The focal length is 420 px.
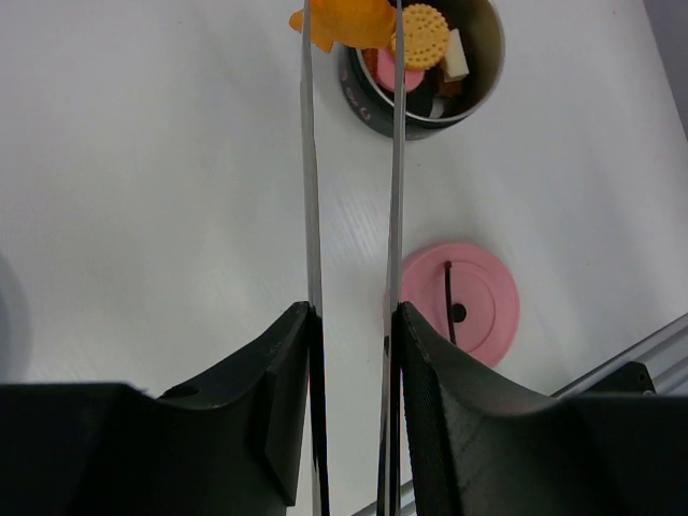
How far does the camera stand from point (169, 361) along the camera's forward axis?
325 millimetres

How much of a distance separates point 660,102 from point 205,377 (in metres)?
0.523

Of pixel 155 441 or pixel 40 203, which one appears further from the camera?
pixel 40 203

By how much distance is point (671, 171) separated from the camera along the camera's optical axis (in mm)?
433

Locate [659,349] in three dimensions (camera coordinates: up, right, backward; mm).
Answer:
(-96, 326, -437)

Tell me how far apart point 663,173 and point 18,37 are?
22.88 inches

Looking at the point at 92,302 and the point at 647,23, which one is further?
the point at 647,23

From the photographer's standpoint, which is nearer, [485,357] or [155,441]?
[155,441]

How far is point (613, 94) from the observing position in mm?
414

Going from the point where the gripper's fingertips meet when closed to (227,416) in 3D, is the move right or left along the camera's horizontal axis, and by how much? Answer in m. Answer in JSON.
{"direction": "left", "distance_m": 0.018}

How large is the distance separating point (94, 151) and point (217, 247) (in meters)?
0.114

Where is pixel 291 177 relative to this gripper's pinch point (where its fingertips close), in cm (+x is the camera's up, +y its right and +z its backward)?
(8.5, -4.8, -19.3)

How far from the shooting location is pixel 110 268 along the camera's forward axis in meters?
0.313

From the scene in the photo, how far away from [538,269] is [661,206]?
161mm

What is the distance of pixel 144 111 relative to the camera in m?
0.315

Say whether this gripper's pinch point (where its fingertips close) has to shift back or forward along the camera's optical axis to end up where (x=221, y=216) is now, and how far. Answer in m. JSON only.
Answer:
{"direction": "forward", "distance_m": 0.182}

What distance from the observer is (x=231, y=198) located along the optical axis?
0.332 metres

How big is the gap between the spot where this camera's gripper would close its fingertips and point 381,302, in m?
0.217

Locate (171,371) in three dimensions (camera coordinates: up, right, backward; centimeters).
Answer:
(-8.8, -13.9, -32.5)

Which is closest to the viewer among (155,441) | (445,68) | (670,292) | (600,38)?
(155,441)

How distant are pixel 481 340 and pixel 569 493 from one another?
0.351 meters

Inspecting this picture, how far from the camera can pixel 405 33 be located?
0.319 meters

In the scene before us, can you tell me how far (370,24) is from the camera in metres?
0.209

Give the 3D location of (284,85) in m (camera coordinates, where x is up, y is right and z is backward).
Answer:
(0.140, -0.053, -0.339)

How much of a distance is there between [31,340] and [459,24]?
1.330 feet

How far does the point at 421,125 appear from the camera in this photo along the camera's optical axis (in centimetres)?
30.7

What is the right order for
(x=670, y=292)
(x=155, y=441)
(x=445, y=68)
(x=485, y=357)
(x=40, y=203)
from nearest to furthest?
(x=155, y=441)
(x=40, y=203)
(x=445, y=68)
(x=485, y=357)
(x=670, y=292)
